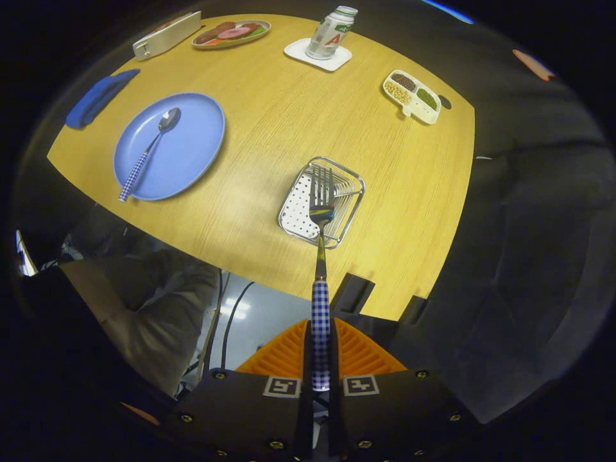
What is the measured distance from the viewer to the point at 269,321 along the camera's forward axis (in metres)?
1.01

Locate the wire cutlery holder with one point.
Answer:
(350, 193)

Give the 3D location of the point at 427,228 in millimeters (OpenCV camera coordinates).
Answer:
(245, -9, 383)

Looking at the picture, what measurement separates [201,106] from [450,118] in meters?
0.55

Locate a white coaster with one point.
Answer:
[298, 51]

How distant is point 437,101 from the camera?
1.126ft

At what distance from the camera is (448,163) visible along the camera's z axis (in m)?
0.38

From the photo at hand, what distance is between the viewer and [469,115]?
0.38 m

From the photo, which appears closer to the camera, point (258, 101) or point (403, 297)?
point (258, 101)

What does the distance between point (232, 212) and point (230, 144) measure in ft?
0.39

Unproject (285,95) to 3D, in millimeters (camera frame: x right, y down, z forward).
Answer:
(-44, -266, 289)

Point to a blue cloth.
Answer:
(96, 96)

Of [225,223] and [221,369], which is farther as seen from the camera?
[225,223]

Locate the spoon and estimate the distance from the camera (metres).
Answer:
(169,119), 0.233 metres

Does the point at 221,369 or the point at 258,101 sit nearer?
the point at 221,369

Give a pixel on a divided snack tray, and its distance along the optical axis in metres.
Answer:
[412,95], 0.326 metres

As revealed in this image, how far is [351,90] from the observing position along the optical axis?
1.022ft

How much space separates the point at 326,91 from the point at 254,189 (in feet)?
0.81

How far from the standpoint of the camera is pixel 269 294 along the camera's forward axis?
1.00 m

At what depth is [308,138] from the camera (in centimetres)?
30.8

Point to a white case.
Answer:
[167, 36]

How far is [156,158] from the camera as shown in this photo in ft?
0.82

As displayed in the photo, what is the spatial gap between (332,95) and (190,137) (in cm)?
25.6
